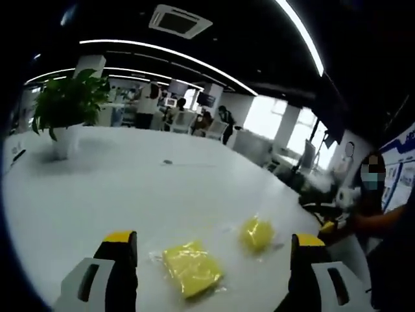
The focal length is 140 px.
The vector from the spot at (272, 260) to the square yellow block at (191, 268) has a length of 20.8 cm.
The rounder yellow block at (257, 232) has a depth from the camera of 28.2 cm.
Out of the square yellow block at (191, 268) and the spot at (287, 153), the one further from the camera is the spot at (287, 153).
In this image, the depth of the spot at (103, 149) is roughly 44.0 cm.
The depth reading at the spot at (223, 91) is 617.2 cm.
